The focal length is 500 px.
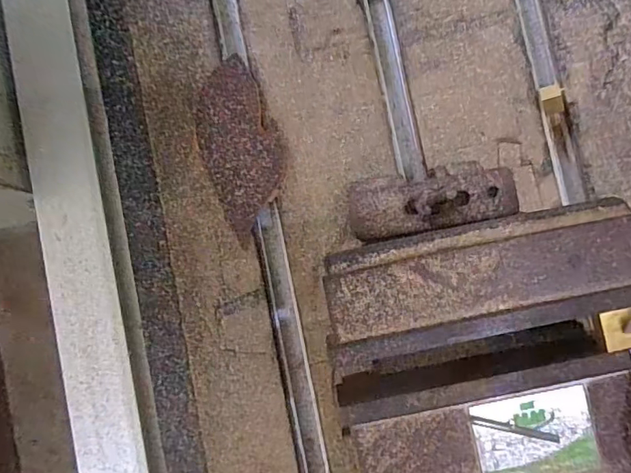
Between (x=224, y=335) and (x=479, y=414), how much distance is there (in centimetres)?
16.8

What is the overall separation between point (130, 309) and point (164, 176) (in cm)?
8.9

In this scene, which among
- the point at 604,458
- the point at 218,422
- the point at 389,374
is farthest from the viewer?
the point at 218,422

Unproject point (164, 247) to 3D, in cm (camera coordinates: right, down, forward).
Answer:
(-9.7, 0.7, 32.2)

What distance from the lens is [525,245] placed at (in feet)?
0.71

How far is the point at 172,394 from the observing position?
315mm

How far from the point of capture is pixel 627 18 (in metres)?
0.33

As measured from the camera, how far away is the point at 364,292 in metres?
0.22

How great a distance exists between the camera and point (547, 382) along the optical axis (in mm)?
212

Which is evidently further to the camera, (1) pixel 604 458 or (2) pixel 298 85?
(2) pixel 298 85

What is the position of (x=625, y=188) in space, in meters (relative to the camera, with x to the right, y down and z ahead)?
(0.199, -0.031, 0.321)

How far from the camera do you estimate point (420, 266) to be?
0.711 feet

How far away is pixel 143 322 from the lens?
0.32 meters

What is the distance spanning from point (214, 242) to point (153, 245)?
4.0 cm

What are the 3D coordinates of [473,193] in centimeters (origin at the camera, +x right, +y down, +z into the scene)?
(9.4, -2.5, 29.8)

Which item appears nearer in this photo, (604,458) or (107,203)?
(604,458)

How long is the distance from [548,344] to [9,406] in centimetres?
114.1

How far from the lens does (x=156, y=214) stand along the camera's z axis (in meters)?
0.32

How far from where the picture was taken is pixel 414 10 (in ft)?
1.08

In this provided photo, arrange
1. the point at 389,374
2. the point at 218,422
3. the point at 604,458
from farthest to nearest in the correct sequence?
the point at 218,422 > the point at 389,374 > the point at 604,458

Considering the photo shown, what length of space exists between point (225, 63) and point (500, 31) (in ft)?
0.59

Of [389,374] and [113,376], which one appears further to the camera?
[113,376]

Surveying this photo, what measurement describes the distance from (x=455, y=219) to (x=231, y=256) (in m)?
0.14
